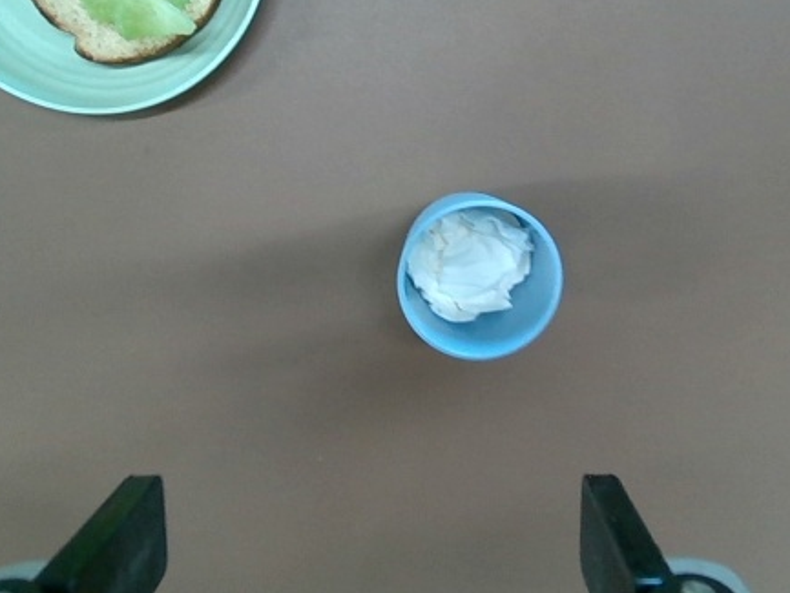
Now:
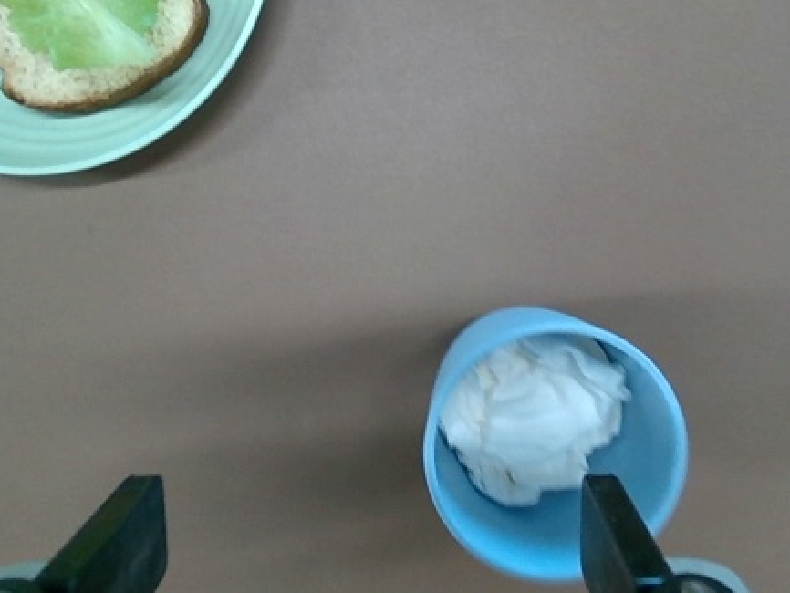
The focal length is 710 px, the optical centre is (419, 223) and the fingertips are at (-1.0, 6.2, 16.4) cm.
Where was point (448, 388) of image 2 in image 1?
[412, 247]
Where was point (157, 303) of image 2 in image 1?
[200, 204]
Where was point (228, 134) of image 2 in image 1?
[244, 75]
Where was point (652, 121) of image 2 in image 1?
[557, 52]
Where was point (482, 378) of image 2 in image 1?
[436, 242]
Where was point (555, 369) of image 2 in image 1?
[485, 233]
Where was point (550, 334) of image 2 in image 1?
[479, 208]
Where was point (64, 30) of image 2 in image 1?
[127, 10]
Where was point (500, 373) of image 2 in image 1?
[449, 238]
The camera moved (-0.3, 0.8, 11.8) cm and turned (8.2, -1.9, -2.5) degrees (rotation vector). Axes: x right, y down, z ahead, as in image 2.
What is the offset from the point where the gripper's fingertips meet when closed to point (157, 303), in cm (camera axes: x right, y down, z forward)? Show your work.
Match in image 1: (200, 204)
Lens distortion: small
Corrected for the turn = (200, 204) rotated by (-8.2, 1.9, 2.5) degrees = (223, 297)
Shift in x = 223 - 157 = 66 px
Pixels from centre = 223 - 419 = -196 px
Depth = (focal length * move right - pixels from centre * move ahead) / shift = (710 * (-0.3) - (-196) * 11.8) / 66 = (-213 - (-2312.8)) / 66 = 2099.8 / 66 = 31.8 cm
Right of the camera = (x - centre x) * depth / focal length = (157 - 419) * 31.8 / 710 = -11.7 cm
Down from the camera = (y - centre y) * depth / focal length = (303 - 223) * 31.8 / 710 = 3.6 cm
Offset = (right, down, depth) - fingertips = (-11.7, 3.6, 31.8) - (-1.0, 6.2, 16.4) = (-10.7, -2.6, 15.4) cm
Between the fingers? no
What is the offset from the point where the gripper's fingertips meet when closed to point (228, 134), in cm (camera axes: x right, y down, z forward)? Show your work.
Match in image 1: (244, 75)
Lens distortion: small
Corrected for the turn = (244, 75) rotated by (-8.2, 1.9, 2.5) degrees = (276, 173)
Shift in x = 276 - 228 = 48 px
Pixels from centre = 276 - 419 = -143 px
Depth = (focal length * move right - pixels from centre * move ahead) / shift = (710 * (-0.3) - (-143) * 11.8) / 48 = (-213 - (-1687.4)) / 48 = 1474.4 / 48 = 30.7 cm
Right of the camera = (x - centre x) * depth / focal length = (228 - 419) * 30.7 / 710 = -8.3 cm
Down from the camera = (y - centre y) * depth / focal length = (134 - 223) * 30.7 / 710 = -3.8 cm
Offset = (right, down, depth) - fingertips = (-8.3, -3.8, 30.7) - (-1.0, 6.2, 16.4) = (-7.3, -10.0, 14.3) cm
Between the fingers? no
